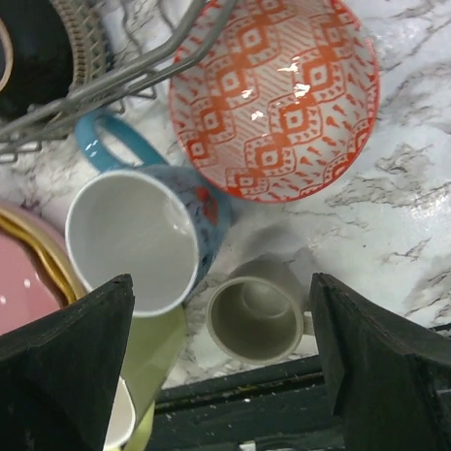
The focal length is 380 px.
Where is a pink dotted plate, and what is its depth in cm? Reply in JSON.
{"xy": [273, 115], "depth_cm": 25.6}
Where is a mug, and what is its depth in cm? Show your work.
Location: (258, 324)
Endpoints: (218, 344), (300, 283)
Size in pixels = √((300 − 218)² + (344 − 283)²) = 102 px
Physical size ≈ 7.1 cm
Depth = focal length × physical size / size in pixels = 380 × 7.1 / 102 = 26.5 cm
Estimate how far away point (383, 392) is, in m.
0.081
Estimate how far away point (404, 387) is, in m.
0.070
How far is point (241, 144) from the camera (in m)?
0.256
